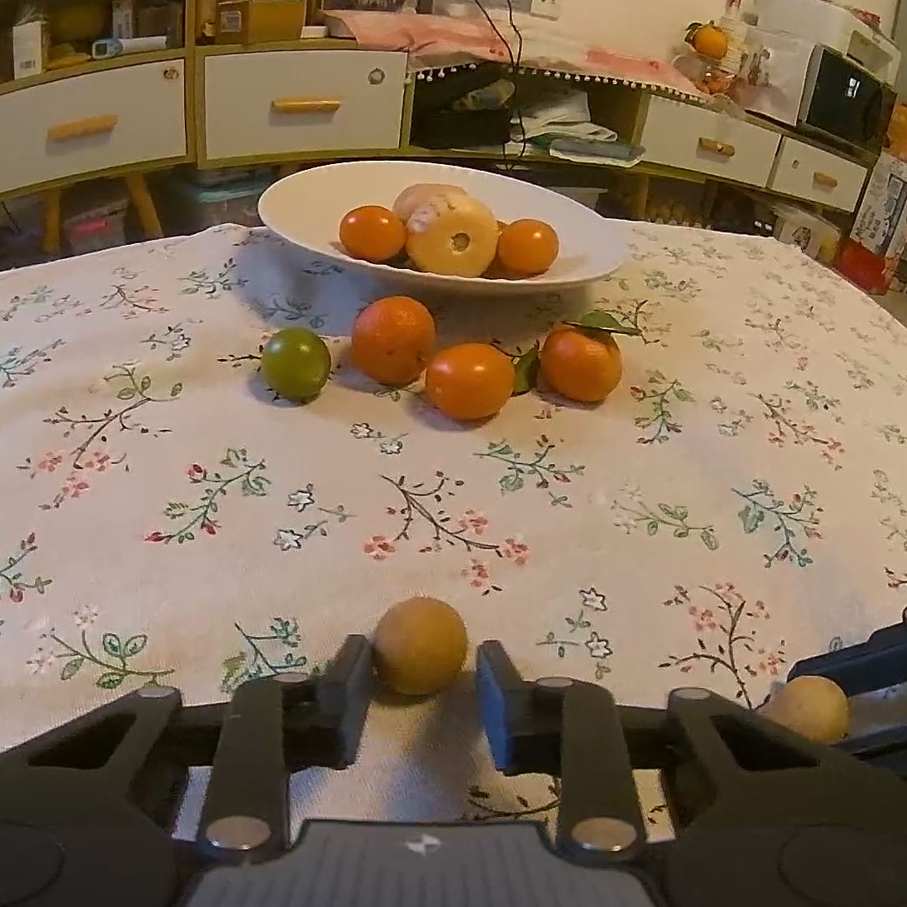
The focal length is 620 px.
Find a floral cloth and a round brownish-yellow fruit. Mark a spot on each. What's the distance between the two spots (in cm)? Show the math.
Floral cloth: pixel (77, 505), depth ≈ 19.6 cm
Round brownish-yellow fruit: pixel (421, 640), depth ≈ 15.3 cm
Difference in the image plane ≈ 12.6 cm
Depth difference = 19.6 - 15.3 = 4.3 cm
Straight-line distance = √(difference in the image plane² + depth difference²) = √(12.6² + 4.3²) = 13.3 cm
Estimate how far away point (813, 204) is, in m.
1.395
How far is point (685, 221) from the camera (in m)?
1.440
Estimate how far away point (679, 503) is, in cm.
23.4
